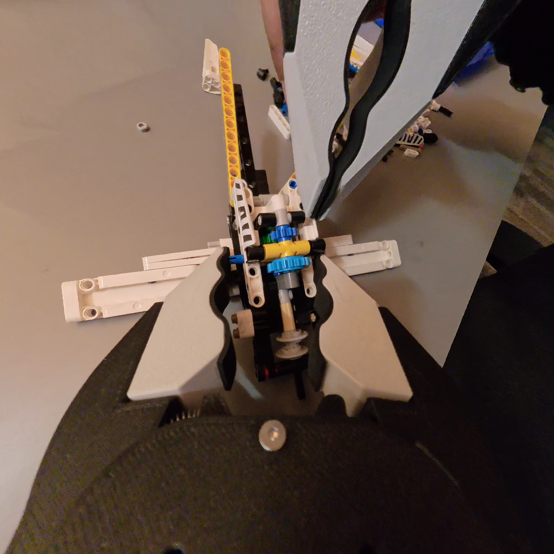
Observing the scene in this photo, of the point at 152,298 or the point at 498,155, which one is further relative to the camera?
the point at 498,155

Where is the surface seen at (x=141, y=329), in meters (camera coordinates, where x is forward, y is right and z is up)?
(0.080, -0.047, -0.018)

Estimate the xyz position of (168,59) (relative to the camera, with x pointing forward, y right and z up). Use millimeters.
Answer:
(234, -109, 220)

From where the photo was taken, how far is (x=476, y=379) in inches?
6.75

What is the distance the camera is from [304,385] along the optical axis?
15.1cm

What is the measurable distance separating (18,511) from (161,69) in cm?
33.0

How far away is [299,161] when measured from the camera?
0.105 meters

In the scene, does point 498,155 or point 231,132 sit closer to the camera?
point 231,132

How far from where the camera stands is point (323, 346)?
0.247 feet

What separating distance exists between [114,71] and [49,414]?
0.275 m

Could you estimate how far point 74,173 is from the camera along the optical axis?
0.168 metres

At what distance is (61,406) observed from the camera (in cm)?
12.0

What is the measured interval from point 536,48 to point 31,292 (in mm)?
398

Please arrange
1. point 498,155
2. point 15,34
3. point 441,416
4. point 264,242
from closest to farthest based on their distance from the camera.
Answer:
1. point 441,416
2. point 264,242
3. point 15,34
4. point 498,155

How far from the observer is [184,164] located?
193mm

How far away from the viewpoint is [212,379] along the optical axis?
0.067 meters

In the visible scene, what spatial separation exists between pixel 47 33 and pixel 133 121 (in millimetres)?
124

